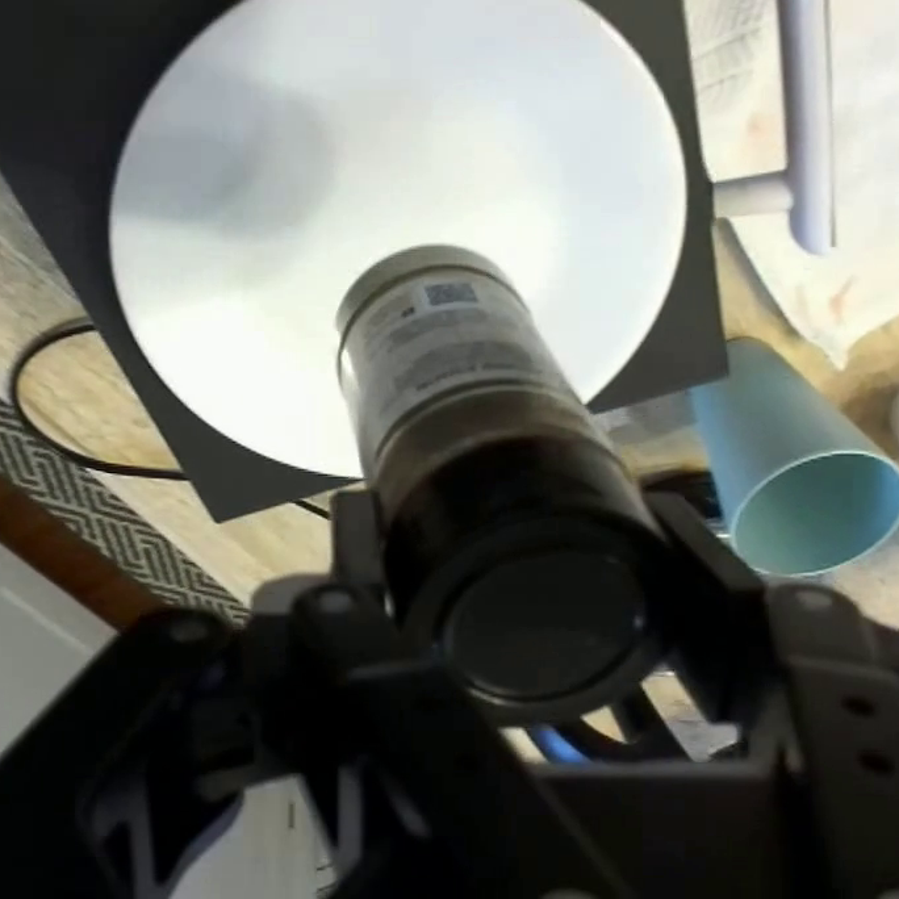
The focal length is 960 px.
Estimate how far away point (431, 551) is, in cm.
14.3
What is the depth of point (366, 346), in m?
0.205
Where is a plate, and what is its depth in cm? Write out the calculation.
Location: (412, 105)
Opposite edges: (118, 296), (666, 108)
Size in pixels = sqrt((666 - 118)^2 + (296 - 108)^2) = 579 px
Actual size ≈ 17.0 cm
Depth = focal length * actual size / size in pixels = 960 * 17.0 / 579 = 28.2 cm
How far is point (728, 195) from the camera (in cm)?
31.2
